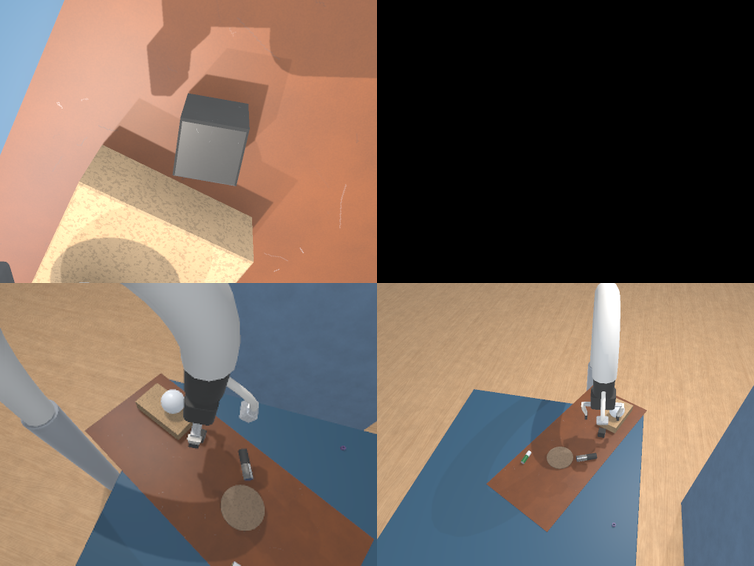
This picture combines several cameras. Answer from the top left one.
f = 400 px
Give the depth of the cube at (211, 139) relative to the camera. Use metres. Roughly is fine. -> about 0.15 metres
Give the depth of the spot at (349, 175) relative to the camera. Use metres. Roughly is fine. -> about 0.18 metres
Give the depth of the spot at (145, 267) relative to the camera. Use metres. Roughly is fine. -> about 0.17 metres
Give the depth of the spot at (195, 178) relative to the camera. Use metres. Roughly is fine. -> about 0.16 metres
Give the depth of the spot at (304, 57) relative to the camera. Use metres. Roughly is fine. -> about 0.15 metres
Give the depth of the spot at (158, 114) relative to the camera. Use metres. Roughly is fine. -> about 0.17 metres
